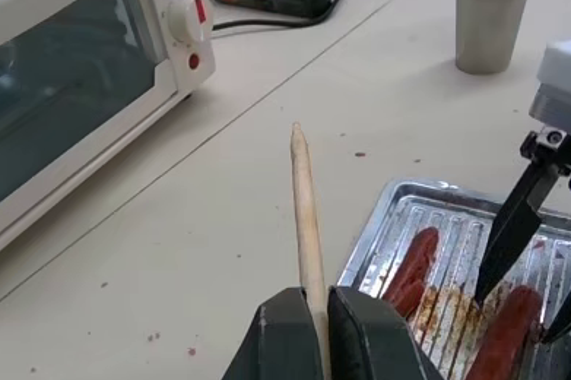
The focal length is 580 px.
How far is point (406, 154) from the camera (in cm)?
42.8
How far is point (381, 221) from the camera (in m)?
0.369
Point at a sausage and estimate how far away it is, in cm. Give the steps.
Position in the image: (489, 373)
Endpoints: (482, 344), (515, 359)
Size in the image = sqrt((515 - 482)^2 + (359 - 344)^2) = 36 px
Real size ≈ 1.7 cm
Distance from the camera = focal length * real size / size in the image = 580 * 1.7 / 36 = 27.4 cm
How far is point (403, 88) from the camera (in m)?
0.494
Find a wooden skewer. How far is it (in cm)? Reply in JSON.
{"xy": [304, 203], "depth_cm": 13.5}
